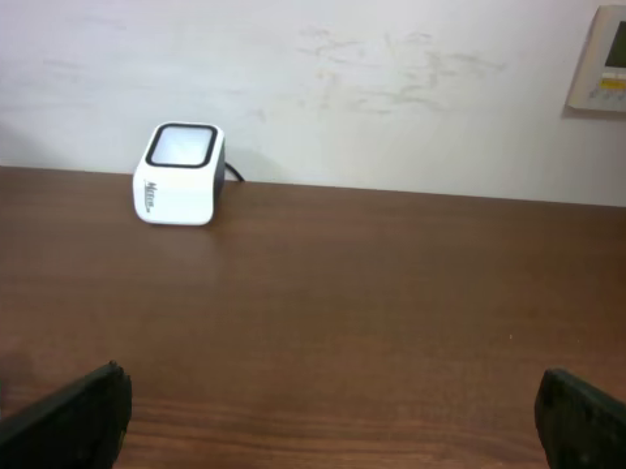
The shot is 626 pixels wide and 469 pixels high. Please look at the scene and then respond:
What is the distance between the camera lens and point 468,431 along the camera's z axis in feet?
0.908

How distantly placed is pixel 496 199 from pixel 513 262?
7.15 inches

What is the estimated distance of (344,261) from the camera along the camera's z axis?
454 millimetres

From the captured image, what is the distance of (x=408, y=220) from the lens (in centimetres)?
54.9

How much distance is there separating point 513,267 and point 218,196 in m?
0.362

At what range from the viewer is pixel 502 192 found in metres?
0.633

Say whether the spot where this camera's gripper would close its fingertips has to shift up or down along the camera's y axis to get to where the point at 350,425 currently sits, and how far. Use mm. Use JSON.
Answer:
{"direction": "down", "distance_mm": 92}

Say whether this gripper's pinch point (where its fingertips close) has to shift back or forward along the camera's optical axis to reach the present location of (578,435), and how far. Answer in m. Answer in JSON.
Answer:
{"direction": "back", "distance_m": 0.018}

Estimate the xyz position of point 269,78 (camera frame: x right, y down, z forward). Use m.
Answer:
(-0.058, -0.208, 0.565)

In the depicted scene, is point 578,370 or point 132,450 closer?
point 132,450

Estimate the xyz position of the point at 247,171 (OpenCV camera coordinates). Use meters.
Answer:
(-0.096, -0.093, 0.630)

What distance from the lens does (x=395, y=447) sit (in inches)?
10.45

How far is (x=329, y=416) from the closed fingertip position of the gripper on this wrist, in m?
0.209

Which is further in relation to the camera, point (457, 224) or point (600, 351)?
point (457, 224)

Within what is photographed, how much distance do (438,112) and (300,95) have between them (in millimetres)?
193

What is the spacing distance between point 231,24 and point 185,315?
14.76 inches

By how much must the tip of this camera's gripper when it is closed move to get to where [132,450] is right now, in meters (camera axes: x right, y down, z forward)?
(-0.113, 0.096, 0.164)

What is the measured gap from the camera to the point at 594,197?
2.080 feet

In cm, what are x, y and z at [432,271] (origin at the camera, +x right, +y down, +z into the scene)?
(12.7, 3.9, 44.5)

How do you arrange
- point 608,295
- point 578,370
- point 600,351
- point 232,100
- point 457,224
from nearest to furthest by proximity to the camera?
point 578,370, point 600,351, point 608,295, point 457,224, point 232,100

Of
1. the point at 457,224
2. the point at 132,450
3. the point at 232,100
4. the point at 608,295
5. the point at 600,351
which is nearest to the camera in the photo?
the point at 132,450

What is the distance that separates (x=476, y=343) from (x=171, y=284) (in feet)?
0.916

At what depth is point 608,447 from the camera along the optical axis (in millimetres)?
69

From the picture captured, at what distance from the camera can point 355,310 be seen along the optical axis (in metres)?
0.382

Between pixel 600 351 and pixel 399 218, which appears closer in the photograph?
pixel 600 351

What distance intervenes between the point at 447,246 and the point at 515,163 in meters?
0.220

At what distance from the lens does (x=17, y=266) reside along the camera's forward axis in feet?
1.367
